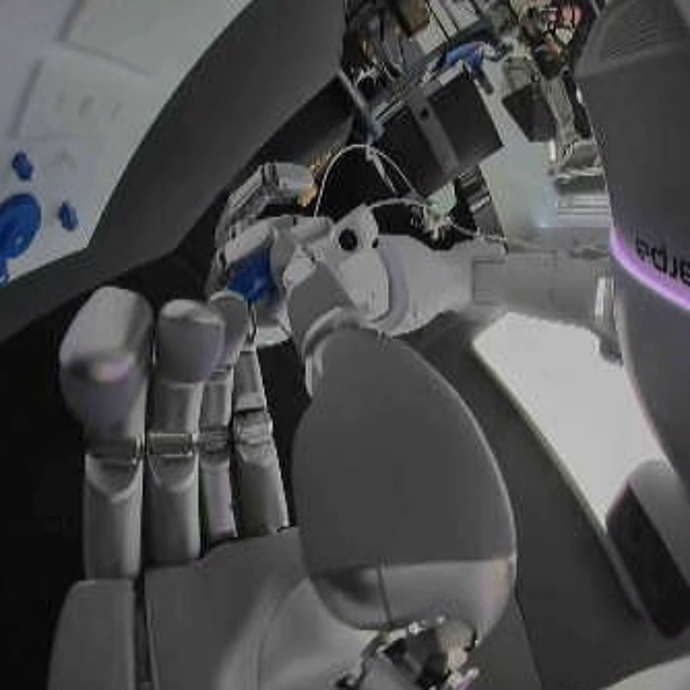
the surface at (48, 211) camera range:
15.4 centimeters
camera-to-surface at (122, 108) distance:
16.2 centimeters
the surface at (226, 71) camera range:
25.4 centimeters
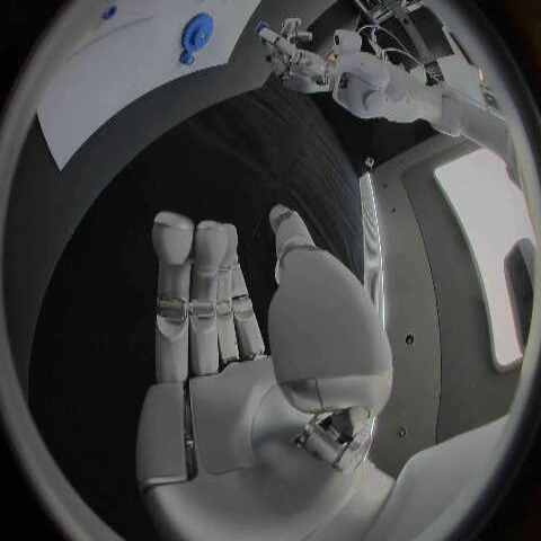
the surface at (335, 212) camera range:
135.7 centimeters
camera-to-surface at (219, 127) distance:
69.4 centimeters
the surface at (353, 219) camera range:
165.5 centimeters
